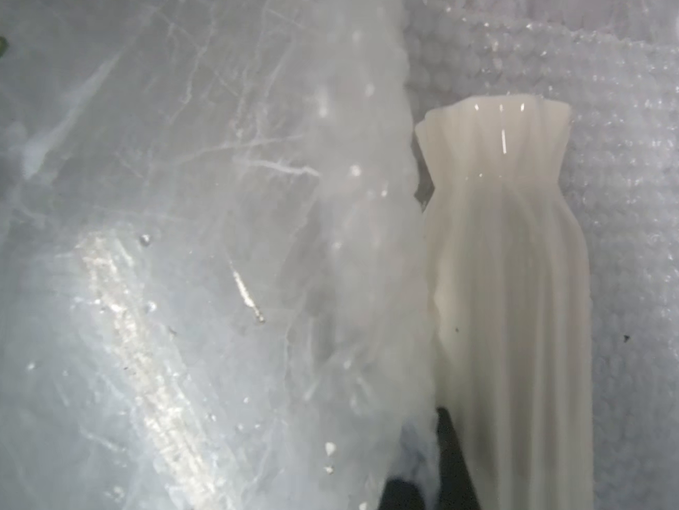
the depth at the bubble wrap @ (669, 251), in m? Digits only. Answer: 0.155
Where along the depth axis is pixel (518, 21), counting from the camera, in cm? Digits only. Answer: 14.1
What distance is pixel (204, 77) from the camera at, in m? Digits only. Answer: 0.133
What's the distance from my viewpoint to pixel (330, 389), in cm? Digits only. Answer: 14.2
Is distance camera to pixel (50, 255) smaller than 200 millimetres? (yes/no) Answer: Yes.
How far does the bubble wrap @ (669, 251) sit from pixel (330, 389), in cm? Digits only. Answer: 18.7
